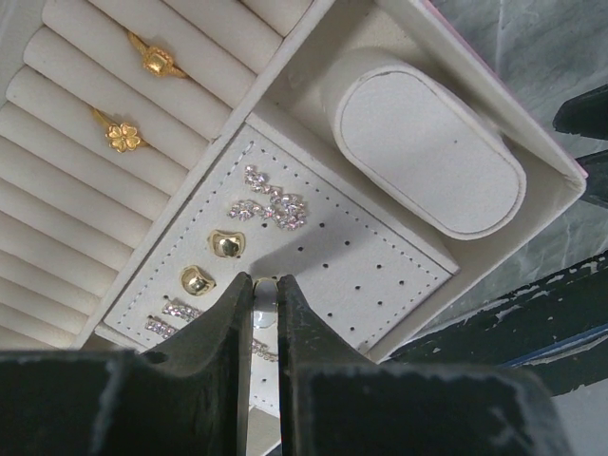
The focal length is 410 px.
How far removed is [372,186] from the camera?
5.76 inches

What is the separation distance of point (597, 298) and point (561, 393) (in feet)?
0.296

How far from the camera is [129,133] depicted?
0.424 ft

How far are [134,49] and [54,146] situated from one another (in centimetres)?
4.3

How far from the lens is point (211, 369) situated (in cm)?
6.1

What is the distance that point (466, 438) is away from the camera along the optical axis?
0.031m

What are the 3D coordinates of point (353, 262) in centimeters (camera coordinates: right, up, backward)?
(1.8, -1.3, -15.4)

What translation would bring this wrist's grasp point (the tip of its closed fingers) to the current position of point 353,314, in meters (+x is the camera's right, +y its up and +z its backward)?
(0.033, -0.016, -0.016)

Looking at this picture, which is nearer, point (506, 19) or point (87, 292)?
point (87, 292)

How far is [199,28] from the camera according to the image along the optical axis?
12.0 cm

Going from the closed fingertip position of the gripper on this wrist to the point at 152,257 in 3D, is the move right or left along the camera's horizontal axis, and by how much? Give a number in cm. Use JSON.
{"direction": "left", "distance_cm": 4.3}

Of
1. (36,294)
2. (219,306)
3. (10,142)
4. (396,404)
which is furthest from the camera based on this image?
(36,294)

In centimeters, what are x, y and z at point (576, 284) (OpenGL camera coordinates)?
(17.5, -3.6, -26.9)

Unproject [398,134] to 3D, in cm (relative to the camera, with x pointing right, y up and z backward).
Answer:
(2.8, 2.8, -12.2)

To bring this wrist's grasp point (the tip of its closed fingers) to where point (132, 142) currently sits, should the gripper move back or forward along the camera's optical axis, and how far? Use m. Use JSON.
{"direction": "back", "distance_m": 0.018}

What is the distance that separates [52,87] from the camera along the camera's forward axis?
0.124 meters

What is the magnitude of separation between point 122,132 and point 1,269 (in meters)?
0.079

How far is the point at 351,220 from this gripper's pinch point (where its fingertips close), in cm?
3.6

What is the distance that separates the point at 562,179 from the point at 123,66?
145 mm

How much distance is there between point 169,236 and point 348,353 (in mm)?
90

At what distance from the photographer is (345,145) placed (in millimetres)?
123

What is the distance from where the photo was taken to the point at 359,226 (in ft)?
0.481

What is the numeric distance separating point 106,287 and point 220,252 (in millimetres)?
53

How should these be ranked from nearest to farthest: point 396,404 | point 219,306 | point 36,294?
point 396,404
point 219,306
point 36,294

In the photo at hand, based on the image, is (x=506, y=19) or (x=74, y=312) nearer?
(x=74, y=312)

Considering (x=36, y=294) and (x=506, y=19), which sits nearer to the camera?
(x=36, y=294)

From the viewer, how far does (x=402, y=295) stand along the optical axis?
0.161 meters
